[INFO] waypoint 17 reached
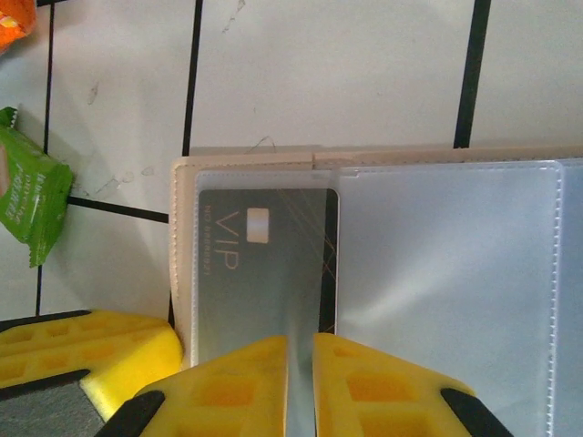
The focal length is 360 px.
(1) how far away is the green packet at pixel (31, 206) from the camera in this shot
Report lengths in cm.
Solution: Along the camera's viewing axis, the green packet at pixel (31, 206) is 17 cm out.
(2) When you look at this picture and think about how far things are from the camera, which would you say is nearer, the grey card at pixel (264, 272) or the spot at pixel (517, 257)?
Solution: Of the grey card at pixel (264, 272) and the spot at pixel (517, 257), the camera is closer to the spot at pixel (517, 257).
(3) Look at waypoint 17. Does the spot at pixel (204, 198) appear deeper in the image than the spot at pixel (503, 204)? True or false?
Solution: true
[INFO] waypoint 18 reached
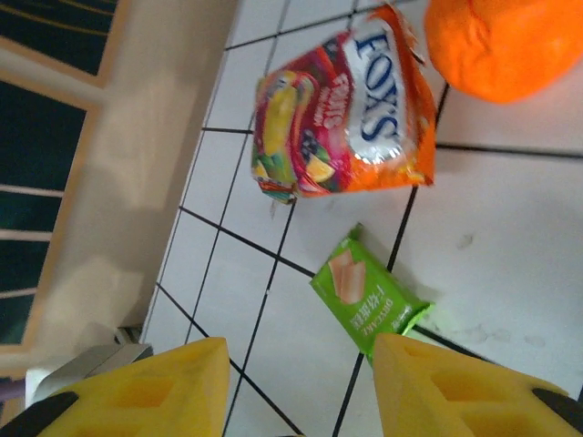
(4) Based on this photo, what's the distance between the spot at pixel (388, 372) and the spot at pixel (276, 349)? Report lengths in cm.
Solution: The direct distance between the spot at pixel (388, 372) and the spot at pixel (276, 349) works out to 20 cm.
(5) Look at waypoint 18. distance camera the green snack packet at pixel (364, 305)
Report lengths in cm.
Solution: Along the camera's viewing axis, the green snack packet at pixel (364, 305) is 20 cm out.
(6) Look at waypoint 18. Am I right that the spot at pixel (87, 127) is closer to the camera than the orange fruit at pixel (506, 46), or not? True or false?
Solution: false
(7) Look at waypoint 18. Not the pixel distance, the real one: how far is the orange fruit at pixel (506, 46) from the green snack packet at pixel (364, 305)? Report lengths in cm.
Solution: The orange fruit at pixel (506, 46) and the green snack packet at pixel (364, 305) sit about 14 cm from each other.
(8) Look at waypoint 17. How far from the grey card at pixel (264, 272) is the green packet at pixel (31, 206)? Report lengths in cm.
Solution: Measured in 3D, the distance from the green packet at pixel (31, 206) to the grey card at pixel (264, 272) is 13 cm.
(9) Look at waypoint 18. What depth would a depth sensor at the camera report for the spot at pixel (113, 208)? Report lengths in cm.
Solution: From where the picture was taken, the spot at pixel (113, 208) is about 48 cm away.
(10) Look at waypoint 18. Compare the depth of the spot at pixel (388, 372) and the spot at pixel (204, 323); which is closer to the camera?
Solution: Looking at the spot at pixel (388, 372) and the spot at pixel (204, 323), the camera sits closer to the spot at pixel (388, 372).
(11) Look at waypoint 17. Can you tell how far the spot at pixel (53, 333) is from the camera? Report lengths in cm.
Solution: The spot at pixel (53, 333) is at a depth of 13 cm.
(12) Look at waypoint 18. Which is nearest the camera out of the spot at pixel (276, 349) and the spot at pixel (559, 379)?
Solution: Checking the spot at pixel (276, 349) against the spot at pixel (559, 379), the one with less depth is the spot at pixel (559, 379).
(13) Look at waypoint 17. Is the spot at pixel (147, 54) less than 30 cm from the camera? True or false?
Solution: true
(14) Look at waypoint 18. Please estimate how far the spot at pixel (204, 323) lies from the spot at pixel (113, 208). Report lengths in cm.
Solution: Between the spot at pixel (204, 323) and the spot at pixel (113, 208), the distance is 24 cm.
